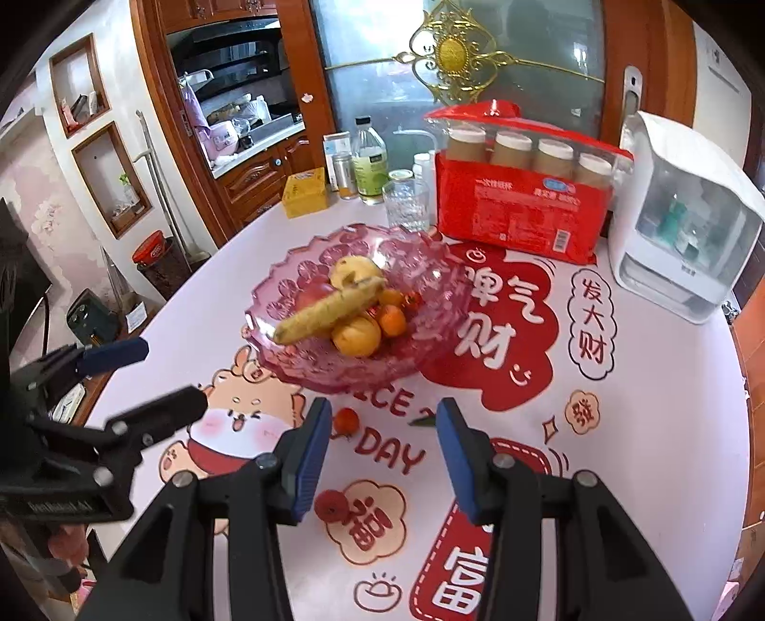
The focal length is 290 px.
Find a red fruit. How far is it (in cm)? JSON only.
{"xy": [330, 505], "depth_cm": 23.1}
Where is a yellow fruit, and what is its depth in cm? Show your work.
Position in the image: (357, 337)
Endpoints: (337, 348), (379, 327)
Size in the image = √((379 − 337)² + (348 − 327)²) = 47 px
Real size ≈ 5.4 cm
Distance from the camera = focal length × real size ÷ size in the image = 290 × 5.4 ÷ 47 = 33.3 cm
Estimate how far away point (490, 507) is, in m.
0.063
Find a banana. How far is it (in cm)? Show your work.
Position in the image: (346, 303)
Endpoints: (273, 341), (384, 282)
Size in the image = √((384 − 273)² + (341 − 282)²) = 126 px
Real size ≈ 14.2 cm
Distance from the camera = focal length × real size ÷ size in the image = 290 × 14.2 ÷ 126 = 32.7 cm
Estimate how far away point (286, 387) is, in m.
0.349
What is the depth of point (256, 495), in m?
0.062
